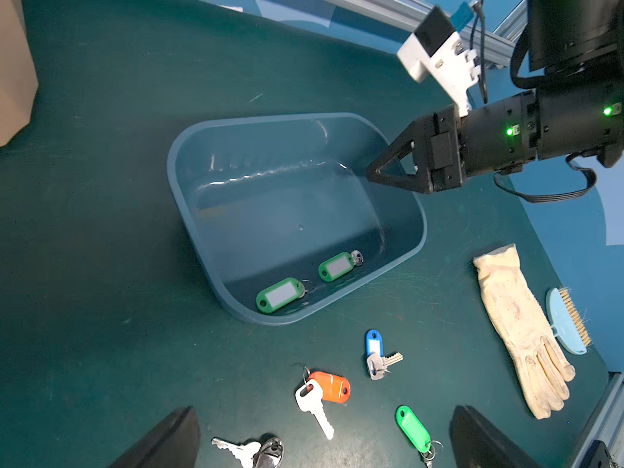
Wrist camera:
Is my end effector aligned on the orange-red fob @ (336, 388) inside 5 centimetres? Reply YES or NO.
NO.
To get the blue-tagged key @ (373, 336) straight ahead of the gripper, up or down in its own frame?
Down.
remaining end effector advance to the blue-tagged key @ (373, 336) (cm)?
About 16 centimetres.
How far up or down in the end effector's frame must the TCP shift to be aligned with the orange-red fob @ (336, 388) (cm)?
14 centimetres down.
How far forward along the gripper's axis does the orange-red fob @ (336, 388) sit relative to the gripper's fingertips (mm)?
About 110 millimetres.
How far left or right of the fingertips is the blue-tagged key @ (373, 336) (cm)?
5 centimetres to the right.
